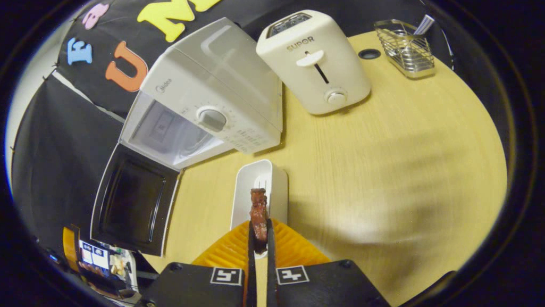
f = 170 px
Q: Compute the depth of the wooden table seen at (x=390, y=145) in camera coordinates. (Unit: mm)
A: Around 192 mm.
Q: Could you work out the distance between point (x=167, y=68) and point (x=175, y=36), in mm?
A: Around 534 mm.
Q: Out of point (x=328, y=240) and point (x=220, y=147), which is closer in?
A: Point (x=328, y=240).
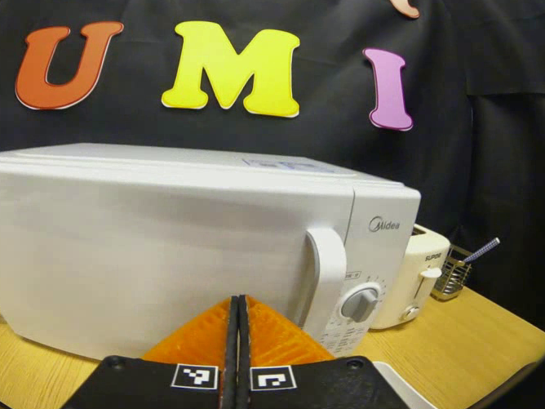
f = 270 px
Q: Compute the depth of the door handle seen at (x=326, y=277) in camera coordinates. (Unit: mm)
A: Around 147 mm.
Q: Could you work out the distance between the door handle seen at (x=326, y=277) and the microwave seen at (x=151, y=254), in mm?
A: Around 107 mm.
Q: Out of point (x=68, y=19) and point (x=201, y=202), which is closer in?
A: Point (x=201, y=202).
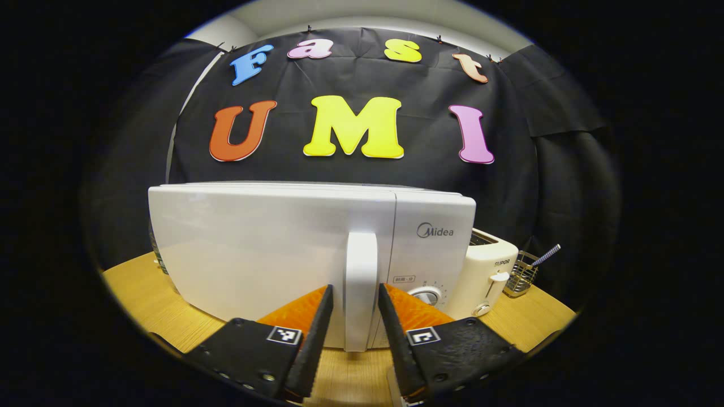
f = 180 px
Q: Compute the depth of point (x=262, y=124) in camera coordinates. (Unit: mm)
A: Around 549 mm.
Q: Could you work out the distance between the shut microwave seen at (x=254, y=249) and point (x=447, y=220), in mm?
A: Around 159 mm.
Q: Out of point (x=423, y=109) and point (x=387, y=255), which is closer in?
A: Point (x=387, y=255).
